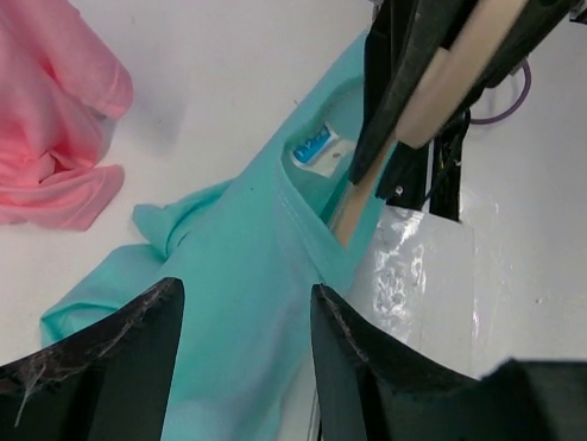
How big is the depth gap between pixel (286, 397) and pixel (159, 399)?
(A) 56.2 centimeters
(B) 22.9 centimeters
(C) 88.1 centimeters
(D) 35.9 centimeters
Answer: (D) 35.9 centimeters
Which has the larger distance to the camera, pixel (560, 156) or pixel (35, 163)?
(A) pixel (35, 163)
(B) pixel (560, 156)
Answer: (B) pixel (560, 156)
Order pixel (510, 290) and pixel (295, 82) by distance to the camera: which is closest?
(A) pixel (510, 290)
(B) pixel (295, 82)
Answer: (A) pixel (510, 290)
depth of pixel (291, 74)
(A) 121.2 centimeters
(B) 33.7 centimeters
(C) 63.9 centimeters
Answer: (C) 63.9 centimeters
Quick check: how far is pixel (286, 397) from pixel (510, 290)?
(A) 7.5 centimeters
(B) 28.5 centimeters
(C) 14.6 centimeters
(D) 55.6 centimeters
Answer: (B) 28.5 centimeters
